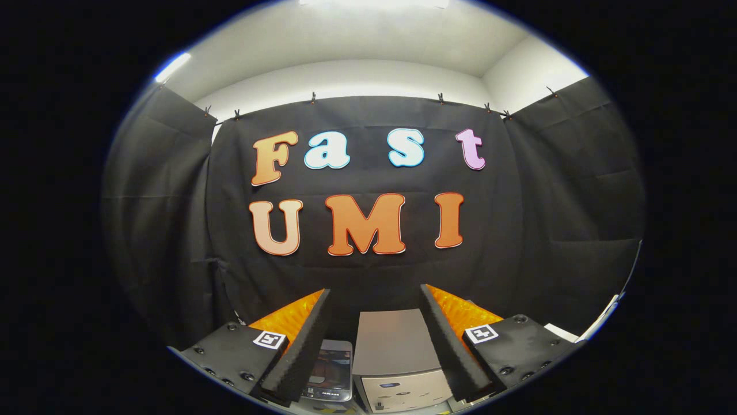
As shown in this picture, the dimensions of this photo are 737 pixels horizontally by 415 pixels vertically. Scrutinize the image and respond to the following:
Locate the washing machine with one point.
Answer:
[394,358]

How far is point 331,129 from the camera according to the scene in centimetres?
88.9

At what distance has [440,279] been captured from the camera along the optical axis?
83.9 centimetres

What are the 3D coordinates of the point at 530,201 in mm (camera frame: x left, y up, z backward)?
(-961, 59, -826)

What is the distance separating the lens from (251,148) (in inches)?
34.14

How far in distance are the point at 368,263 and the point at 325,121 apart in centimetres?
88.3

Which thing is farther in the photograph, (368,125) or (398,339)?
(368,125)

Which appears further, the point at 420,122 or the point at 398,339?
the point at 420,122

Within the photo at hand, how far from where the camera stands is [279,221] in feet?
2.773

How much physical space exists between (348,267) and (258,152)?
0.876m

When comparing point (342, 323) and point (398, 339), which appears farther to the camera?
point (342, 323)

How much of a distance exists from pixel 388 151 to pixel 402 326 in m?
0.866

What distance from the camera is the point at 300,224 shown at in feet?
2.775

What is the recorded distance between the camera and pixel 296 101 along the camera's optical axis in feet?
3.072

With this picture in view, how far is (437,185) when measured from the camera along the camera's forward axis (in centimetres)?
86.9

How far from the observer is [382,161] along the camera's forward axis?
878mm

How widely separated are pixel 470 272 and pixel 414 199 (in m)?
0.548

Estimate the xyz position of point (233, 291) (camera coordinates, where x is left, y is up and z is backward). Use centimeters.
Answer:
(81.6, -54.7, -72.8)
